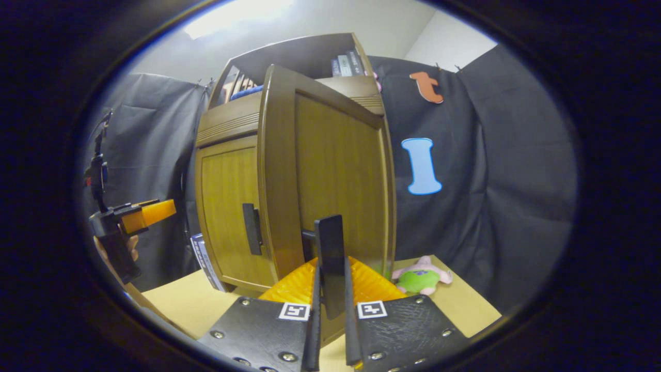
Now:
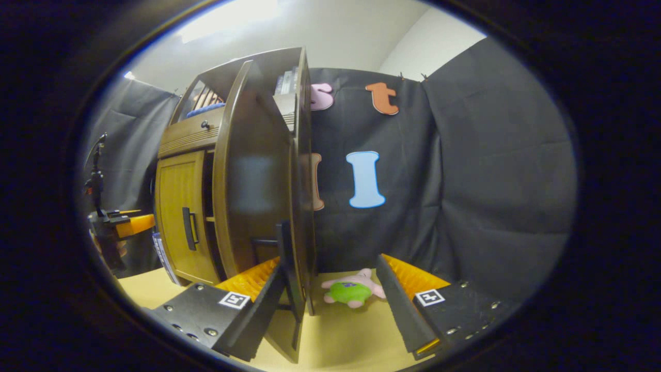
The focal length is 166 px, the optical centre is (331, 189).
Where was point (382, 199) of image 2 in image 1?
[439, 186]
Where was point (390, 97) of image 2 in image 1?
[434, 86]
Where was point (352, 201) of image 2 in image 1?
[411, 188]
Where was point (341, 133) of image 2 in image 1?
[393, 120]
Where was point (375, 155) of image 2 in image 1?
[429, 142]
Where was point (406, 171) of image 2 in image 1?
[457, 159]
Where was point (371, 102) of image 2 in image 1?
[418, 90]
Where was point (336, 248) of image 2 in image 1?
[396, 236]
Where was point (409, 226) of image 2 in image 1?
[460, 213]
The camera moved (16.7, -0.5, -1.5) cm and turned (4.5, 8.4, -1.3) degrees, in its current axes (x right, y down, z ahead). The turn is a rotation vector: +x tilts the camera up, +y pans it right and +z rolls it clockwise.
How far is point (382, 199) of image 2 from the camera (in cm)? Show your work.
Match in image 1: (439, 186)
Lens distortion: too large to triangulate
Depth by eye: about 75.0 cm
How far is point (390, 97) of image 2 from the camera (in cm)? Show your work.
Match in image 1: (434, 86)
Lens distortion: too large to triangulate
Depth by eye: about 83.1 cm
